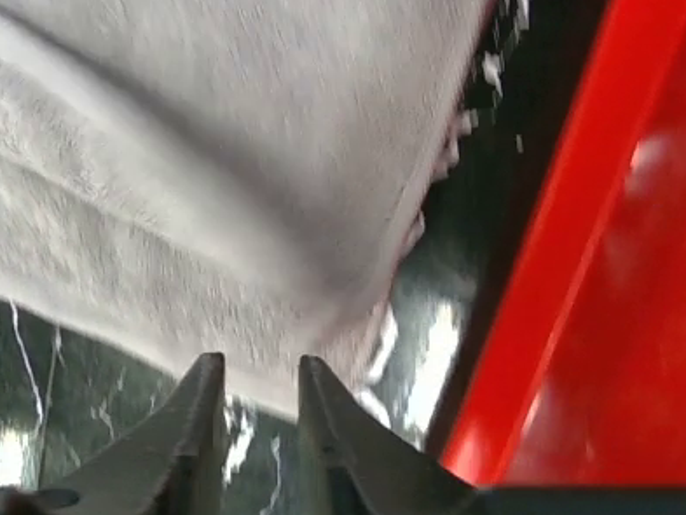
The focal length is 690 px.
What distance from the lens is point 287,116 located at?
9.07 inches

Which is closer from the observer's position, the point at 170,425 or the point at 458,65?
the point at 170,425

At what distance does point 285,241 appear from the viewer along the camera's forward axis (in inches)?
9.44

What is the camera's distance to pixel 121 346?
0.870 ft

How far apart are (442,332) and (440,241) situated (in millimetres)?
31

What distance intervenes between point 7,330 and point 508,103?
217 mm

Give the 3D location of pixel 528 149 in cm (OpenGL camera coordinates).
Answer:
(5.6, 3.3, -21.6)

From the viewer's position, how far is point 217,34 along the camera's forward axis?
0.230 metres

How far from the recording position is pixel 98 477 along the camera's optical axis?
79 mm

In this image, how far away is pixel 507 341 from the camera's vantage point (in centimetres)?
20.7

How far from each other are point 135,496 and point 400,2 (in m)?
0.181

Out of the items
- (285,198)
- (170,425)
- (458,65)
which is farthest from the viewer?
(285,198)

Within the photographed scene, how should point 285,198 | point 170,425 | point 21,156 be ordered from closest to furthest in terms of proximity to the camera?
point 170,425, point 285,198, point 21,156

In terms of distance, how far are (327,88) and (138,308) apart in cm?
11.0

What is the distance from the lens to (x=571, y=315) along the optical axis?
0.726ft

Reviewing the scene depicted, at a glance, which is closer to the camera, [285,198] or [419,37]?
[419,37]

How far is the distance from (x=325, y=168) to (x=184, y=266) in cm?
6.6

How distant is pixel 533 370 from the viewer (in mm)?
204

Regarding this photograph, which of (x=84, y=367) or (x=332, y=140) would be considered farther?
(x=84, y=367)

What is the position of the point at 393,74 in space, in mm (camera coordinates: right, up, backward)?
(15, 58, -220)

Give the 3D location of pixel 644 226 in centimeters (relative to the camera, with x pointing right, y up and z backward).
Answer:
(8.8, 0.9, -21.1)

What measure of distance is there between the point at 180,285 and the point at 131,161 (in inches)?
1.94

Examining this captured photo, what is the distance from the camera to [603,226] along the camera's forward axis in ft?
0.631
